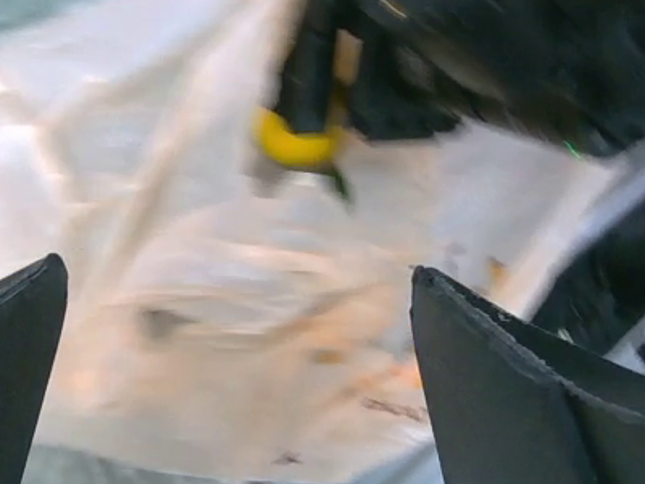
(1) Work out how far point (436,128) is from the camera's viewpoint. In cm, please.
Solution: 31.5 cm
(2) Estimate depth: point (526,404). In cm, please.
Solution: 8.9 cm
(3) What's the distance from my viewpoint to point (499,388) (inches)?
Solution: 3.9 in
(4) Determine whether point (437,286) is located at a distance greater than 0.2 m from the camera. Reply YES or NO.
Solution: NO
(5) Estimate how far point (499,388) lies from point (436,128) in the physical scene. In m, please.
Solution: 0.231 m
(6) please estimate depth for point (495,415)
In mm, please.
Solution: 100 mm
